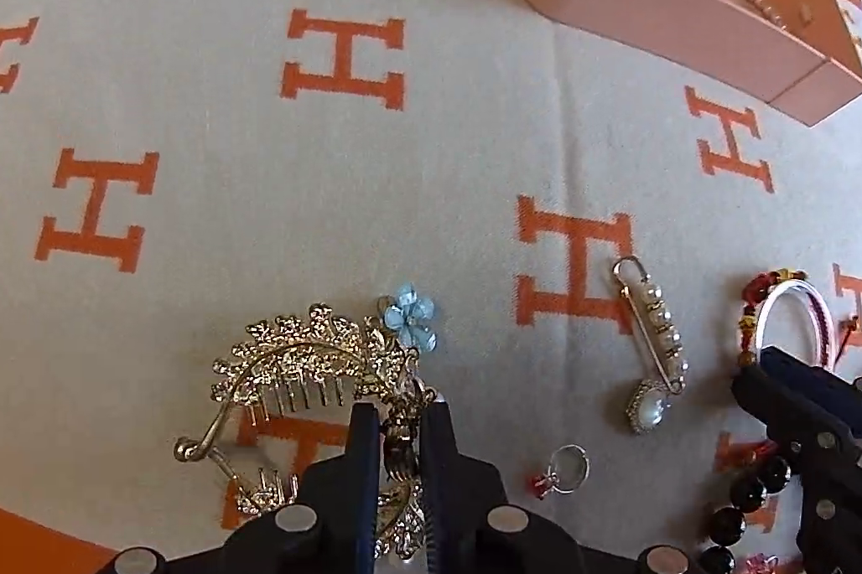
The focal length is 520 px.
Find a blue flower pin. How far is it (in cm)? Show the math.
Position in the image: (408, 313)
Edge pixels: (392, 296), (436, 342)
Size in pixels = √((436 − 392)² + (342 − 296)²) = 64 px
True size ≈ 1.9 cm
Distance from the camera = focal length × true size ÷ size in pixels = 520 × 1.9 ÷ 64 = 15.4 cm
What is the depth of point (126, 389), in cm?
15.1
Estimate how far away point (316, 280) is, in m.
0.163
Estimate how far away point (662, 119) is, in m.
0.187
